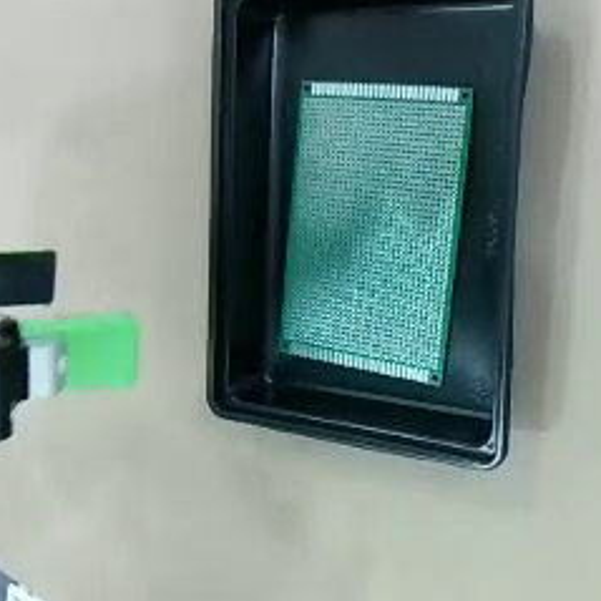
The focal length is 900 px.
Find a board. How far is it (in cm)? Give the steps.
Position in the image: (380, 230)
Edge pixels: (359, 371), (387, 83)
Apparent size = sqrt((387 - 359)**2 + (371 - 83)**2) = 289 px
True size ~ 12.1 cm
Distance from the camera = focal length * true size / apparent size = 900 * 12.1 / 289 = 37.7 cm
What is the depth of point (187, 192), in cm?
40.9
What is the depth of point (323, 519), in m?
0.41
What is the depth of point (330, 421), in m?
0.37
